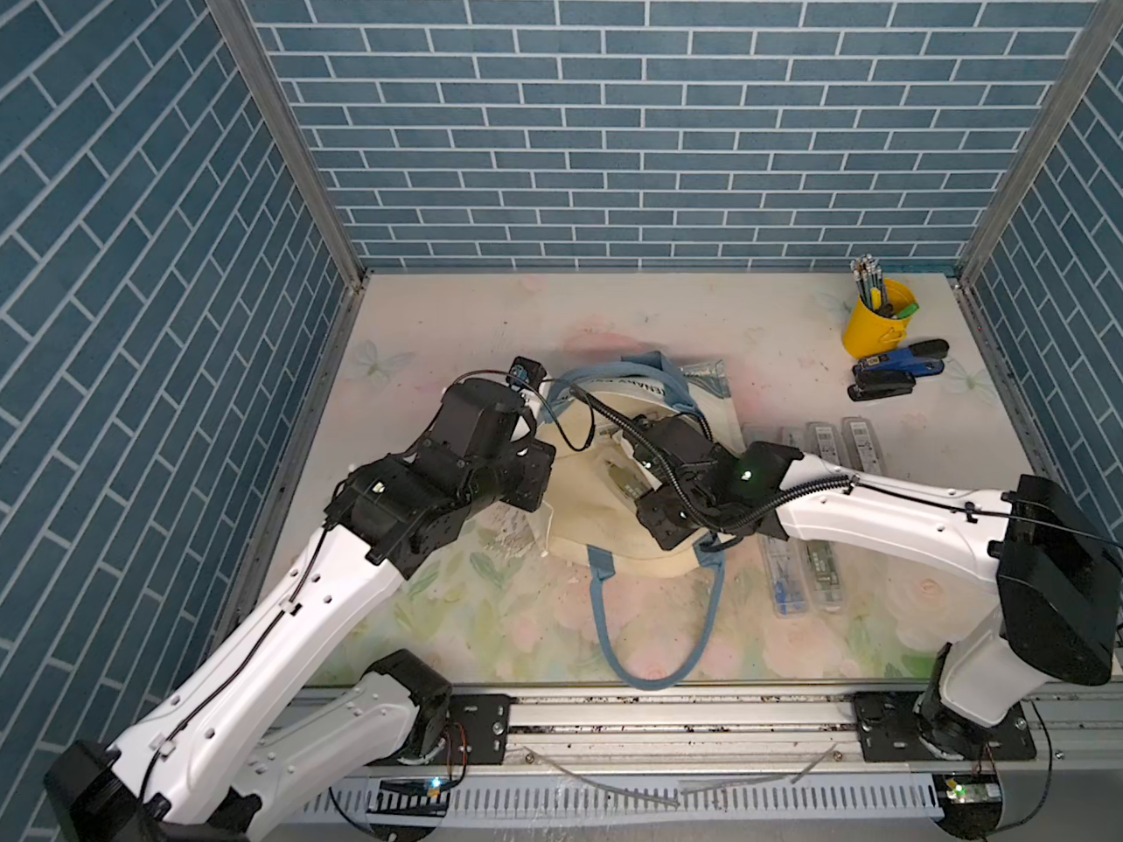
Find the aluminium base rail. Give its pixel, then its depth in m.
(612, 765), 0.737 m
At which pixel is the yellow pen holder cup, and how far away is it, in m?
(868, 334), 1.046 m
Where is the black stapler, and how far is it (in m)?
(869, 384), 1.048 m
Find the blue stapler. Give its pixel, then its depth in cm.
(926, 357), 107.2 cm
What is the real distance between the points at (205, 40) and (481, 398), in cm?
71.6
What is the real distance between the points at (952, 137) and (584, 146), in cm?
60.5
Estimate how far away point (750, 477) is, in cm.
59.8
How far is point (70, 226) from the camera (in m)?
0.642
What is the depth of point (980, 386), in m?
1.081
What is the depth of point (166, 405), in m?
0.775
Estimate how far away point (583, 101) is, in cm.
100.8
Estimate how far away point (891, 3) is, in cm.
89.8
